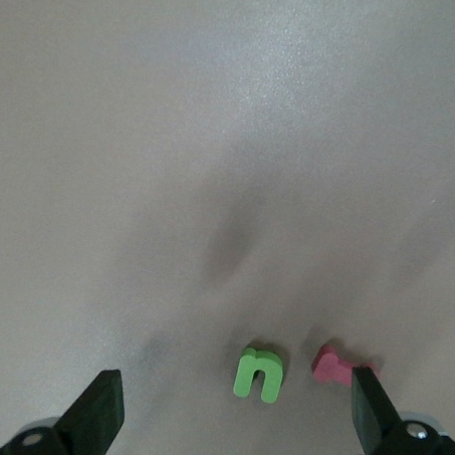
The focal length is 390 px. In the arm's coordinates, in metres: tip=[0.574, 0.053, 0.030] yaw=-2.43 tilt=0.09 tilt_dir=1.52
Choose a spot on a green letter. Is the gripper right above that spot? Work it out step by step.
Green letter: pixel (266, 362)
Spot straight below the gripper: (246, 334)
Gap right in the image ≈ 0.010 m
Gap up in the image ≈ -0.011 m
Image right, in the arm's axes = (cos(yaw), sin(yaw)) = (cos(-2.43), sin(-2.43)) = (-0.757, -0.653)
Image up, in the arm's axes = (-sin(yaw), cos(yaw)) = (0.653, -0.757)
Move = gap right · image right + gap up · image up = 0.010 · (-0.757, -0.653) + (-0.011) · (0.653, -0.757) = (-0.015, 0.002) m
Target = tip + move = (0.574, 0.053) + (-0.015, 0.002) = (0.559, 0.055) m
Distance to move = √((-0.015)² + 0.002²) = 0.015 m
Lined up (within 0.02 m)? 0.015 < 0.02, so yes
